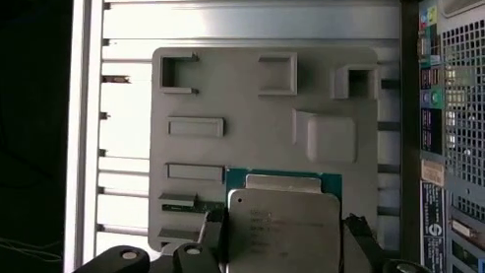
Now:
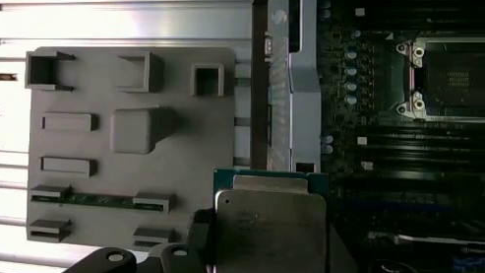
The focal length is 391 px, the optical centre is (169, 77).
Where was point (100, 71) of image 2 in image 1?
[229, 73]
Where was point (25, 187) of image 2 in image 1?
[146, 195]
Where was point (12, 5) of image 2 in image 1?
[124, 4]
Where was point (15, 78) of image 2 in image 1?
[128, 80]
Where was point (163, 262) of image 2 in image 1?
on the gripper
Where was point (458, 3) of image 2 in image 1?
out of view
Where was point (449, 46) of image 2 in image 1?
out of view
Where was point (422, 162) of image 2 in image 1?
out of view
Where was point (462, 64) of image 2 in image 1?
out of view
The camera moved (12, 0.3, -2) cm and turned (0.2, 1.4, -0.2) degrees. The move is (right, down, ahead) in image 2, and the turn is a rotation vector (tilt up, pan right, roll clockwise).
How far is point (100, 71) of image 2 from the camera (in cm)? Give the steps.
Same point in image 1: (229, 73)
Lens distortion: small
Corrected for the turn = (229, 73) rotated by (-0.2, -1.4, 0.2) degrees = (219, 75)
Disparity in x = 219 - 100 = 119 px
Pixels from centre = 219 - 169 = 50 px
Depth = (focal length · move right - pixels from centre · move ahead) / disparity = (391 · 12 - 50 · (-2)) / 119 = (4692 - (-100)) / 119 = 4792 / 119 = 40.3 cm
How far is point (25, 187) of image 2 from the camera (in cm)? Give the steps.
Same point in image 1: (146, 195)
Lens distortion: small
Corrected for the turn = (146, 195) rotated by (-0.2, -1.4, 0.2) degrees = (136, 197)
Disparity in x = 136 - 25 = 111 px
Pixels from centre = 136 - 169 = -33 px
Depth = (focal length · move right - pixels from centre · move ahead) / disparity = (391 · 12 - (-33) · (-2)) / 111 = (4692 - 66) / 111 = 4626 / 111 = 41.7 cm
